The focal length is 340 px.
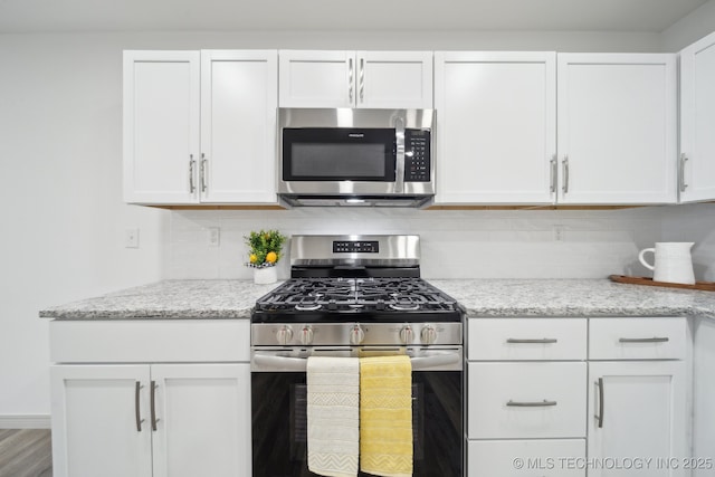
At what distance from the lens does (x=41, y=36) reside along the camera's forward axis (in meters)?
2.08

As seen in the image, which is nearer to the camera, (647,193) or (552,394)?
(552,394)

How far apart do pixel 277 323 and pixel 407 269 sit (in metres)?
0.94

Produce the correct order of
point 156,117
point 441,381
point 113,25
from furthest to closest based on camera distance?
point 113,25 > point 156,117 > point 441,381

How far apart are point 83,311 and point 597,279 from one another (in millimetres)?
2665

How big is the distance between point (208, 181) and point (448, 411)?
5.02ft

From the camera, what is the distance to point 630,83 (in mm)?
1727

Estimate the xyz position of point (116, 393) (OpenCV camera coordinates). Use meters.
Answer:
(-0.95, 0.61, 1.33)

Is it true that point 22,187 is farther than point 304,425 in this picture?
Yes

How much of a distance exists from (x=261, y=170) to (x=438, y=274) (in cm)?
120

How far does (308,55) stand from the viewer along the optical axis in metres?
1.69

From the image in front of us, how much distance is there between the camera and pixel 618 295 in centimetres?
157

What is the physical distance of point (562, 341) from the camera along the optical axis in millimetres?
1335

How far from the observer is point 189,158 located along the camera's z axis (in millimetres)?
1719

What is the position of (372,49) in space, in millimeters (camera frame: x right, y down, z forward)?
(94, -1175, 2100)

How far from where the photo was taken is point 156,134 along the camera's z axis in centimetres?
171

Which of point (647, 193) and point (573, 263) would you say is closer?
point (647, 193)

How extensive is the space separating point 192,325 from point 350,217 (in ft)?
3.48

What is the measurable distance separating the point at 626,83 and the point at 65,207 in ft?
10.7

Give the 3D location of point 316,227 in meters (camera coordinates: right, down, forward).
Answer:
(-0.25, -0.07, 2.07)

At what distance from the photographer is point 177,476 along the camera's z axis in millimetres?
1335

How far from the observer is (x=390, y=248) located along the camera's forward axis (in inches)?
79.7

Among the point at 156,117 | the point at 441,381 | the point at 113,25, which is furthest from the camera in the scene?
the point at 113,25
